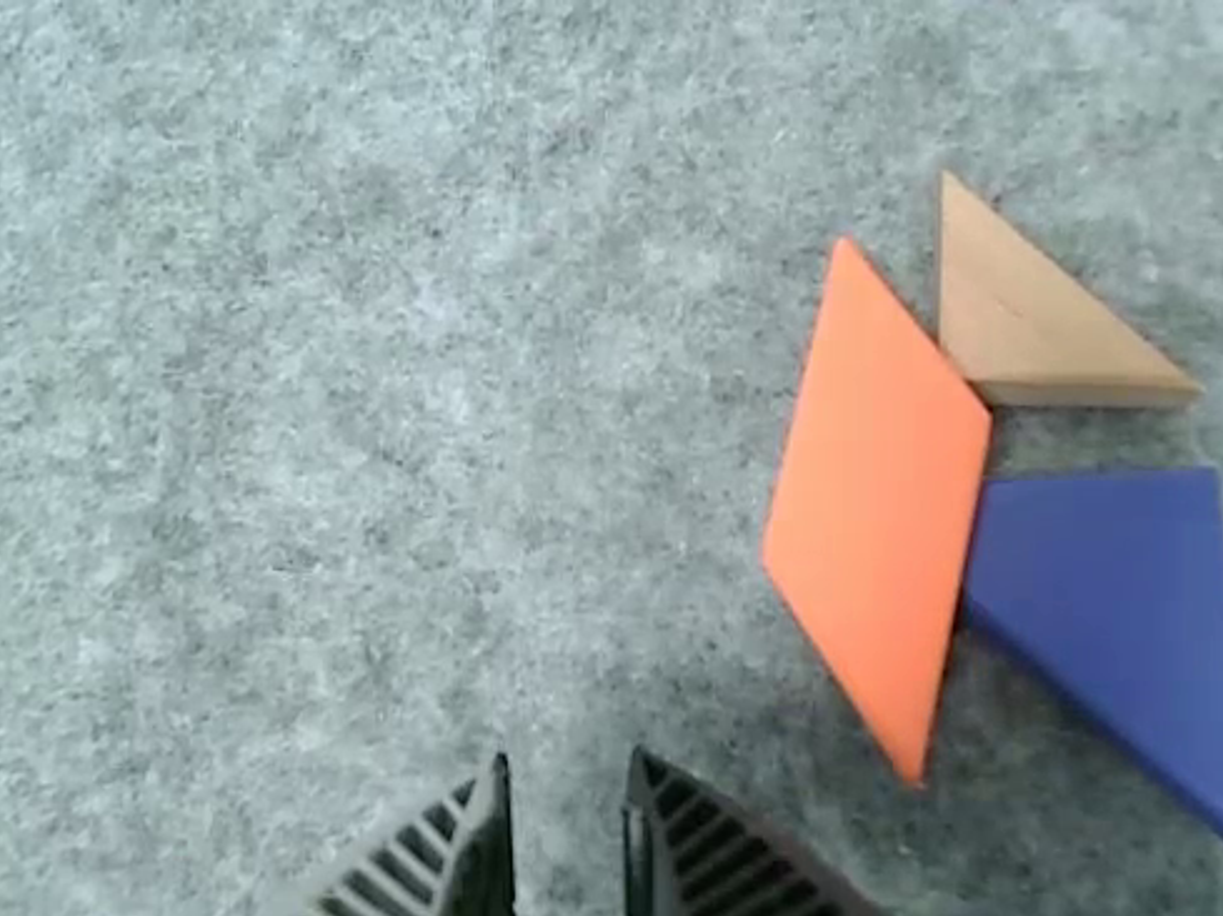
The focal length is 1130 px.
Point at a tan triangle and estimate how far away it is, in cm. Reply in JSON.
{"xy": [1049, 326], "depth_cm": 14.8}
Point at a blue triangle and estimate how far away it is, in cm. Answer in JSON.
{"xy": [1124, 629], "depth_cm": 13.9}
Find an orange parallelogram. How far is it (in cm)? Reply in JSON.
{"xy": [876, 501], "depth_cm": 14.9}
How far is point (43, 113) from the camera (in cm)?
20.9
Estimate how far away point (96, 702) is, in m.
0.17
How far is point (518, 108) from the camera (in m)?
0.18
